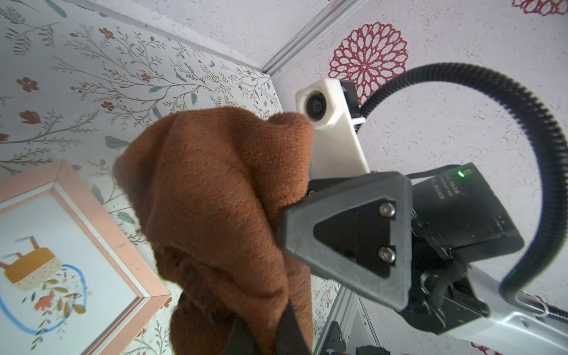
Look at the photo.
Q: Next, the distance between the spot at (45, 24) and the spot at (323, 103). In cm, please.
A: 36.2 cm
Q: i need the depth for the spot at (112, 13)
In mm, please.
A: 325 mm
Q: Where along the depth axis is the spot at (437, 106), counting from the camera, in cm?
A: 52.0 cm
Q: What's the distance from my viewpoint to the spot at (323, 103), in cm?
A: 13.6 cm
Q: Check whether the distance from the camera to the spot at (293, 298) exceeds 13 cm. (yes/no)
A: no
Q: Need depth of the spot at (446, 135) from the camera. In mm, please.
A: 519 mm
